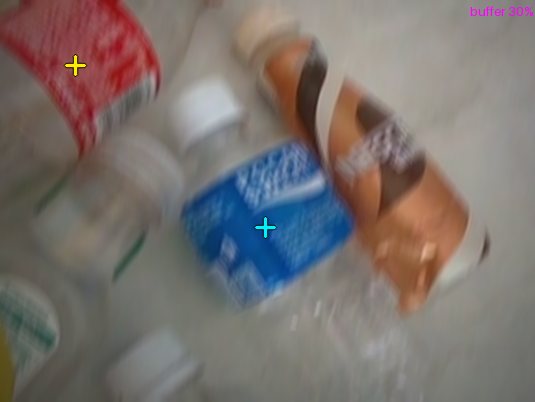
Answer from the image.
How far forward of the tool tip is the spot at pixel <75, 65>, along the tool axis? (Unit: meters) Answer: 0.149 m
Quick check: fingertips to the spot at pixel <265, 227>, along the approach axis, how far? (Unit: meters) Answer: 0.132 m
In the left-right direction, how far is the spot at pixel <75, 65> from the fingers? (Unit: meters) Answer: left 0.091 m
